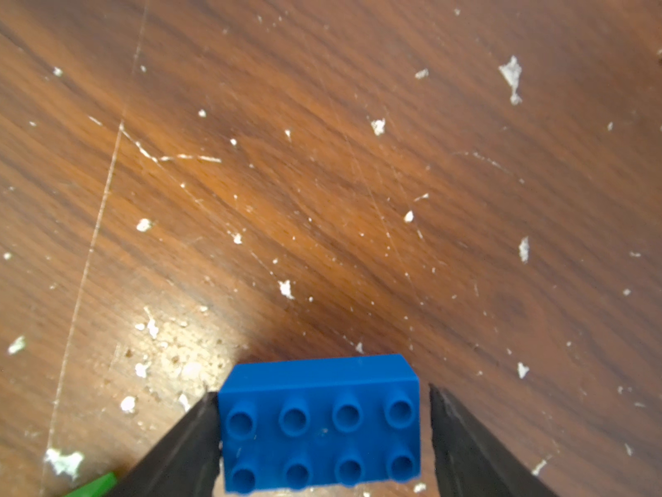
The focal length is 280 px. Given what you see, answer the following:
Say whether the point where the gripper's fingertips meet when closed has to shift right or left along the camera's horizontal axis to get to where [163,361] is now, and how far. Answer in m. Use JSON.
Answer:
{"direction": "left", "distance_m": 0.058}

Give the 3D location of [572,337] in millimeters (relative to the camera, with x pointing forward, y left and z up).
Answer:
(114, -95, -33)

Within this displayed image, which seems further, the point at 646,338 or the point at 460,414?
the point at 646,338

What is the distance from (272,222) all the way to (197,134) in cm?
4.0

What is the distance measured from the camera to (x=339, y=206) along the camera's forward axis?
0.104 metres

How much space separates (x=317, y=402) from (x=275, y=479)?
0.079 feet

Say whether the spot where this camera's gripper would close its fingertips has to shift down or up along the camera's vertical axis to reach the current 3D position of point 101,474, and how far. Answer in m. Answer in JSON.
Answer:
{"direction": "down", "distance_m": 0.027}

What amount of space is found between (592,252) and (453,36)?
0.308 ft

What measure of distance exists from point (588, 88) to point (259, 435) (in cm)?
16.4

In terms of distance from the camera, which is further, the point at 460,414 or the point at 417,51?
the point at 417,51

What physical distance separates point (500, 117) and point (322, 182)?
0.070 metres

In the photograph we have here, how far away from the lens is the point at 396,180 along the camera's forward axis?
0.346 feet

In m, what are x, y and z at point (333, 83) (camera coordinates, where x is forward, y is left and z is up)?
(0.102, -0.001, 0.056)

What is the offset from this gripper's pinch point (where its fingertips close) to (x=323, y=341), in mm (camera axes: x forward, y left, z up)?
(10, -1, 19)

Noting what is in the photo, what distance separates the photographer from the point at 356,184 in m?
0.104

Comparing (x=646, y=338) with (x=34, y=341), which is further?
(x=646, y=338)

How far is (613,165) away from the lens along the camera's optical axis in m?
0.113

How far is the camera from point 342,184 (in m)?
0.104

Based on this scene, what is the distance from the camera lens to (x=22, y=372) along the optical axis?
9.5cm

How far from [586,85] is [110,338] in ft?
0.653

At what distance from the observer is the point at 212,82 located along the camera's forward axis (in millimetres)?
98

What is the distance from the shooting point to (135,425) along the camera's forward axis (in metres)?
0.099

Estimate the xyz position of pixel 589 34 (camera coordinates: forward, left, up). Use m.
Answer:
(0.111, -0.097, 0.076)

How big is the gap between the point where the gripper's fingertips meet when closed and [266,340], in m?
0.029

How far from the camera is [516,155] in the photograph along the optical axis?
0.359ft
